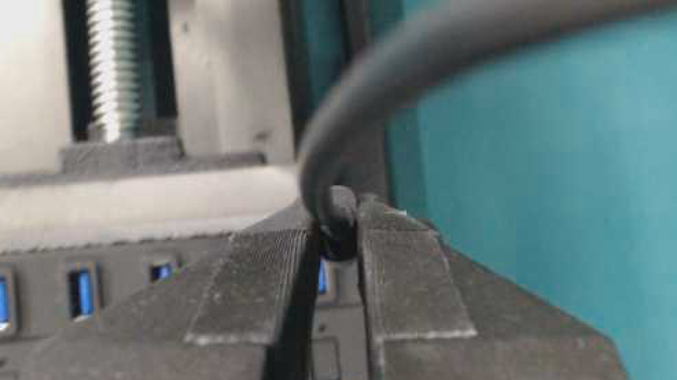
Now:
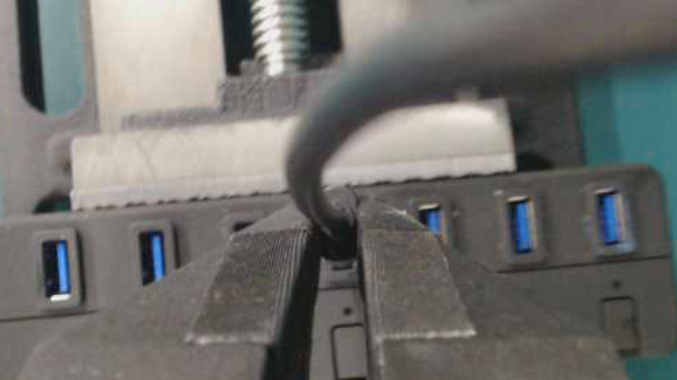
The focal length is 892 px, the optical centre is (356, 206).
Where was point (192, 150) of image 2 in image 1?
[33, 207]
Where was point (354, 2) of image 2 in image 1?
[188, 75]
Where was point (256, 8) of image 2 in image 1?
[95, 83]
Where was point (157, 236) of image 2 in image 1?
[0, 282]
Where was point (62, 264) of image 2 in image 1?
out of view
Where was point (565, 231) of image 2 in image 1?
[356, 275]
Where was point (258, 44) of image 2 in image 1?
[97, 114]
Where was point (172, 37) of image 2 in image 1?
[23, 105]
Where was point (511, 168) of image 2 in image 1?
hidden
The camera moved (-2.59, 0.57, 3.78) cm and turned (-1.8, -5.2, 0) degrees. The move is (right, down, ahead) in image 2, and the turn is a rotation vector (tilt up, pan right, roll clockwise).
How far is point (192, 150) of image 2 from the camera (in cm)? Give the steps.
Match in image 1: (33, 207)
Lens distortion: small
With the camera's turn undone = (33, 207) rotated by (1.8, 5.2, 0) degrees = (122, 179)
Parallax in x = 122 − 192 = -70 px
Pixels from centre = 122 − 356 = -234 px
Depth = (focal length × move right − pixels from centre × move ahead) ÷ parallax = (892 × (-2.59) − (-234) × 3.78) ÷ (-70) = (-2310.28 − (-884.52)) ÷ (-70) = -1425.76 ÷ (-70) = 20.4 cm
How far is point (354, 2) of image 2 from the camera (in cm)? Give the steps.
Match in image 1: (188, 75)
Lens distortion: small
With the camera's turn undone = (188, 75) rotated by (1.8, 5.2, 0) degrees = (270, 48)
Parallax in x = 270 − 354 = -84 px
Pixels from centre = 270 − 356 = -86 px
Depth = (focal length × move right − pixels from centre × move ahead) ÷ parallax = (892 × (-2.59) − (-86) × 3.78) ÷ (-84) = (-2310.28 − (-325.08)) ÷ (-84) = -1985.2 ÷ (-84) = 23.6 cm
